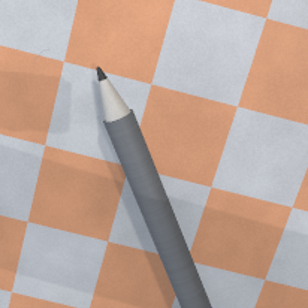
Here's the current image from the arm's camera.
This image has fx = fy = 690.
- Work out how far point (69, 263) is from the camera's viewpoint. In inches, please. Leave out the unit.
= 12.3
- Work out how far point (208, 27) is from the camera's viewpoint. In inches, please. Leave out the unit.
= 11.1
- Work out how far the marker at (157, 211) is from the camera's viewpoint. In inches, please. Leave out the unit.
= 11.5
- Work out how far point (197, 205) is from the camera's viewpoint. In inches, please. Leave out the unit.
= 12.0
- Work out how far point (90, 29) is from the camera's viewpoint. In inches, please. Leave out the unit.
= 11.0
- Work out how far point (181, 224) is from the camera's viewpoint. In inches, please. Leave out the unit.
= 12.1
